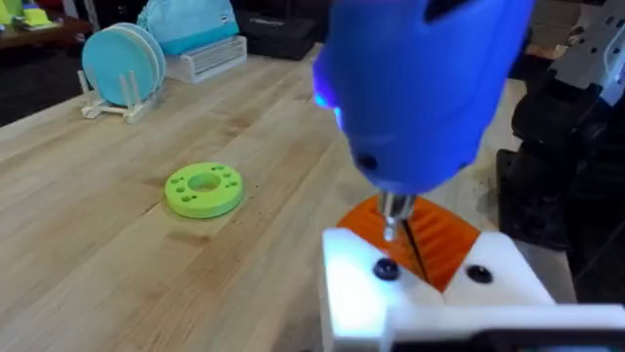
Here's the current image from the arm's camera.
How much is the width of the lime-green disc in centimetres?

8.8cm wide.

